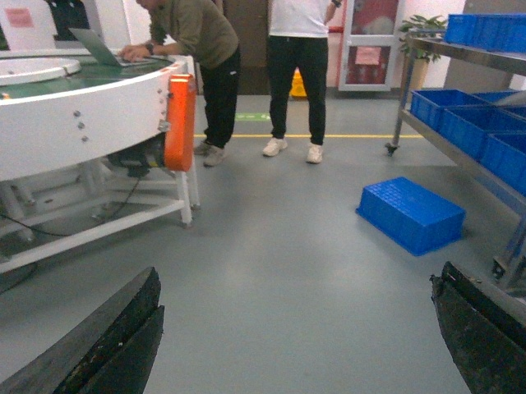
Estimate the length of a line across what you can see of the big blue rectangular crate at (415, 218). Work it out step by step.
Real size ≈ 54.3 cm
Endpoints: (363, 190), (454, 240)
Size in the image = √((454 − 363)² + (240 − 190)²) = 104 px
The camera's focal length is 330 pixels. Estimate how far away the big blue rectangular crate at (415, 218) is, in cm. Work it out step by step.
Distance = focal length × real size / size in the image = 330 × 54.3 / 104 = 172.3 cm
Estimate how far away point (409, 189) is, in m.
1.909
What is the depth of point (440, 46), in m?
2.012
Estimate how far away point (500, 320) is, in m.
0.078
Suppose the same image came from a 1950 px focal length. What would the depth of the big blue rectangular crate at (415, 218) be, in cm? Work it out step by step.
Distance = focal length × real size / size in the image = 1950 × 54.3 / 104 = 1018.1 cm
